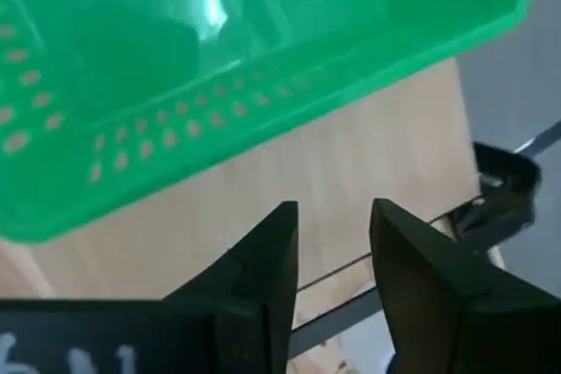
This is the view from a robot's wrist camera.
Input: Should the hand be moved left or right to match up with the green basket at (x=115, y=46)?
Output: Left
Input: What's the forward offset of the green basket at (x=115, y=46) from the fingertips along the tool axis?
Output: About 177 mm
